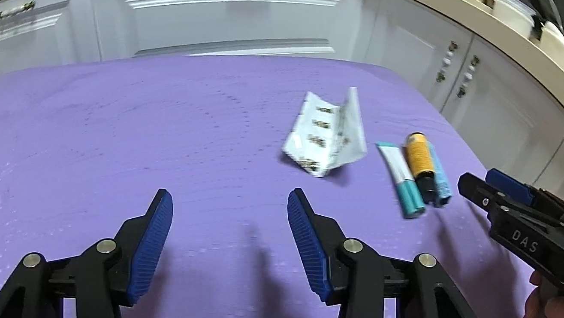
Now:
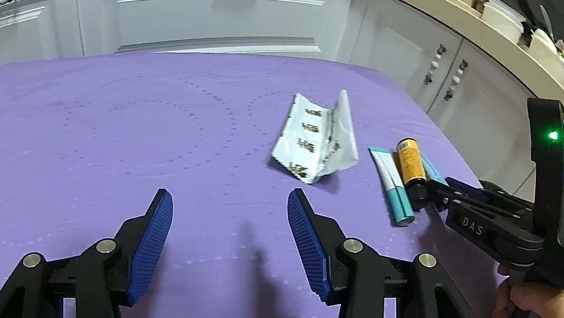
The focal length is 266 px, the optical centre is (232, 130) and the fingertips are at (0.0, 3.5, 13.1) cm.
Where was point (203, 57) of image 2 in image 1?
[218, 59]
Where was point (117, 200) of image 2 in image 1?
[134, 194]
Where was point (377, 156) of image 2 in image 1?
[385, 151]
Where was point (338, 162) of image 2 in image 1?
[348, 156]
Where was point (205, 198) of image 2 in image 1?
[217, 192]
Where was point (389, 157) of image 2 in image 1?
[397, 152]
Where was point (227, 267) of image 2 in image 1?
[232, 265]
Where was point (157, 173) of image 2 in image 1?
[173, 168]
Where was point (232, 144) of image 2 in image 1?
[245, 140]
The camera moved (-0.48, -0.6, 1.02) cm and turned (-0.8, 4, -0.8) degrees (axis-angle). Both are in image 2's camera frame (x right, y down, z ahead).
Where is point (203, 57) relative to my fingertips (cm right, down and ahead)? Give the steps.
Match in image 1: (218, 59)
Lens distortion: small
With the camera's turn undone = (218, 59) rotated by (0.8, -4, 0.8) degrees = (200, 54)
Shift in x = 200 − 203 = -3 px, too small to triangulate
Depth by eye ≈ 34.4 cm
Right of the camera ≈ -3.8 cm
Down from the camera ≈ -9.7 cm
Offset = (right, down, depth) − fingertips = (-3.8, -9.7, 34.4) − (0.0, 3.5, 13.1) = (-3.8, -13.2, 21.3) cm
Would closing now pinch that exact spot? no
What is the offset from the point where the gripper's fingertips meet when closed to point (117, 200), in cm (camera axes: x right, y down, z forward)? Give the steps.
Match in image 1: (134, 194)
Lens distortion: too large to triangulate
Depth by eye ≈ 17.0 cm
Right of the camera ≈ -8.1 cm
Down from the camera ≈ 4.9 cm
Offset = (right, down, depth) − fingertips = (-8.1, 4.9, 17.0) − (0.0, 3.5, 13.1) = (-8.1, 1.4, 3.9) cm
Would closing now pinch that exact spot? no
